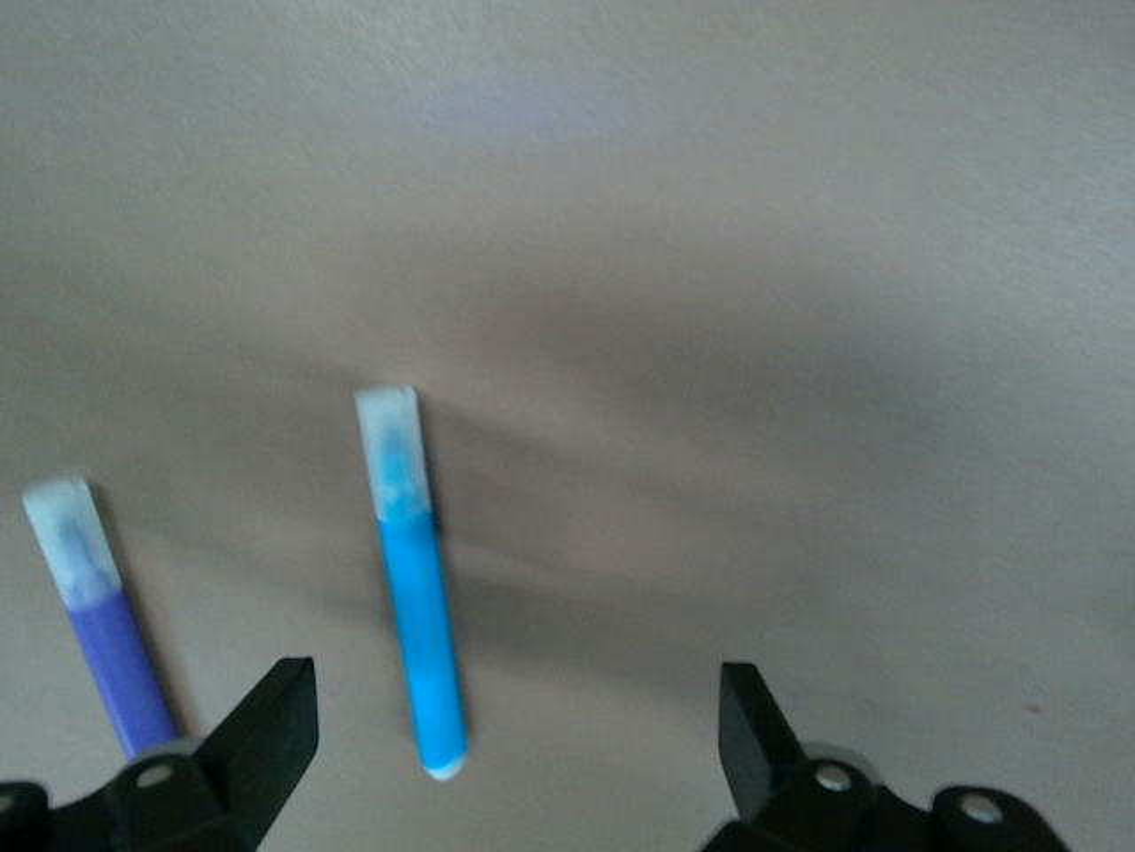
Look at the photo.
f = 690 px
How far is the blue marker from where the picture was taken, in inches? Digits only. 7.9
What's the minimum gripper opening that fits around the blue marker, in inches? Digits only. 0.6
